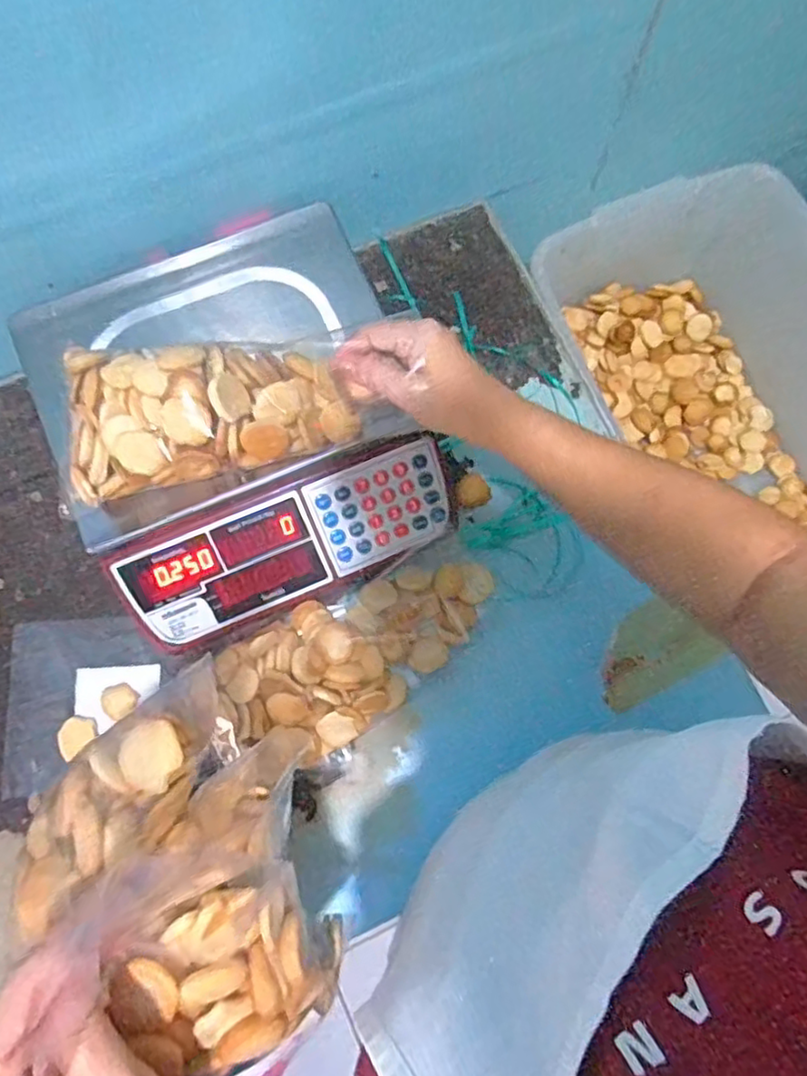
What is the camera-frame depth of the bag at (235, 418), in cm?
48.7
